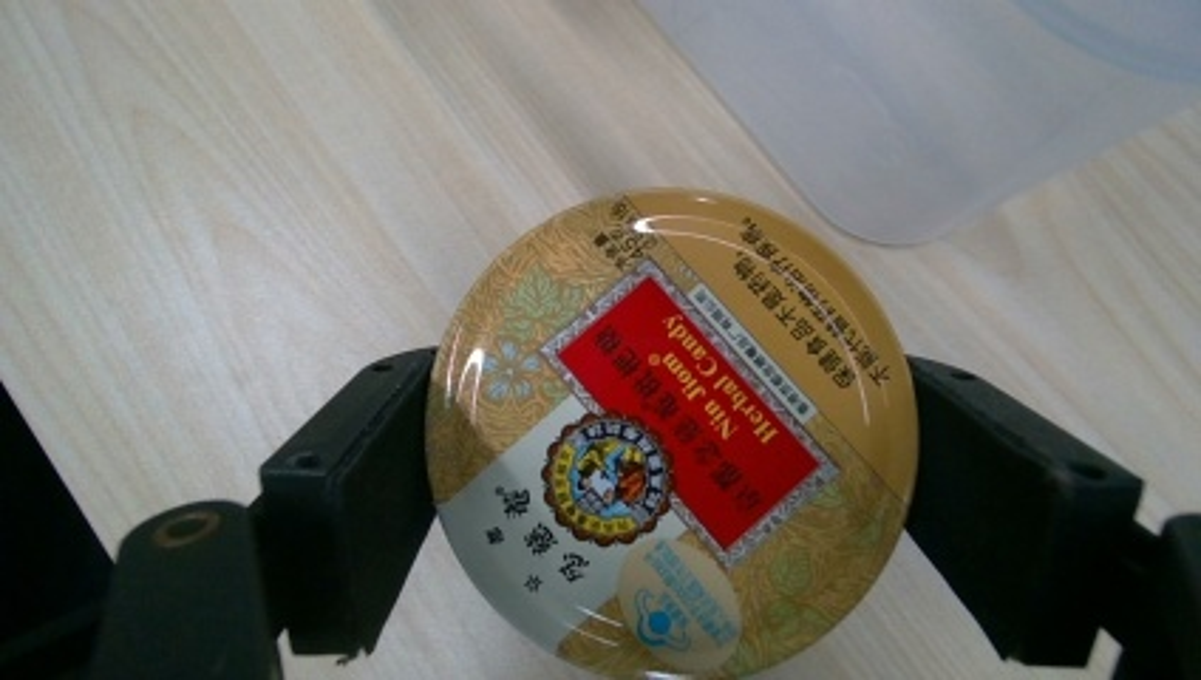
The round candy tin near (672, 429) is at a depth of 8.1 cm.
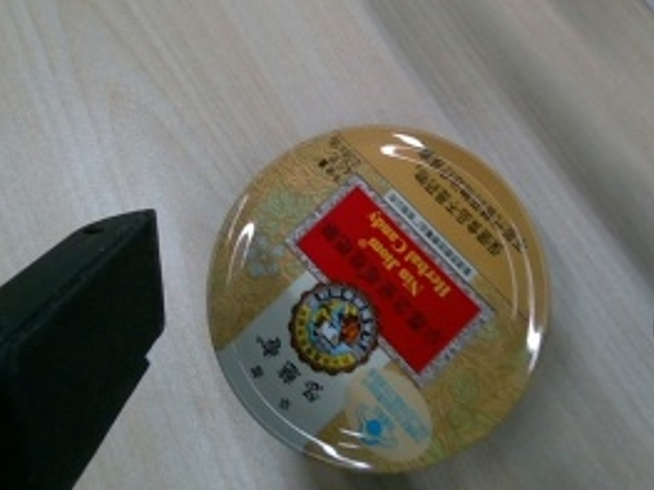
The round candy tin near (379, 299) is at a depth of 10.9 cm.
